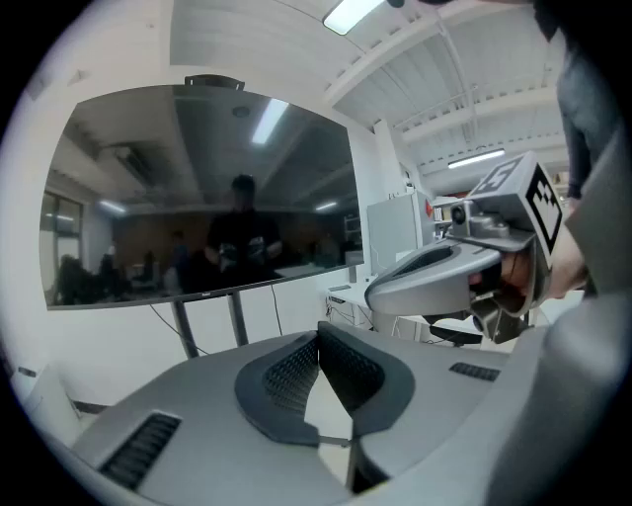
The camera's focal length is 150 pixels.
depth of the surface at (309,248)
Approx. 500 millimeters
I want to know how far the surface at (306,324) is from the camera.
Approx. 1086 millimeters
Distance, the surface at (343,241) to the surface at (306,324)?
Approx. 811 millimeters
Could you estimate how much farther the surface at (280,321) is from the camera than the surface at (299,123)?
Approx. 491 millimeters
Which of the surface at (316,295) and the surface at (343,241) is at the front, depth-wise?
The surface at (343,241)
